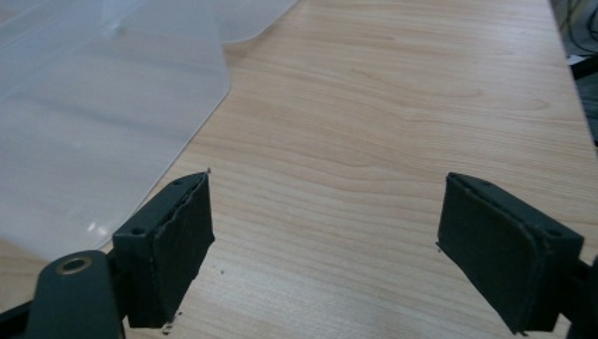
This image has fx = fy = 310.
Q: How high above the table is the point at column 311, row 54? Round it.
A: Its height is 0 cm.
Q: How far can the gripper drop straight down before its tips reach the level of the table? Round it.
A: The tips are 5 cm up.
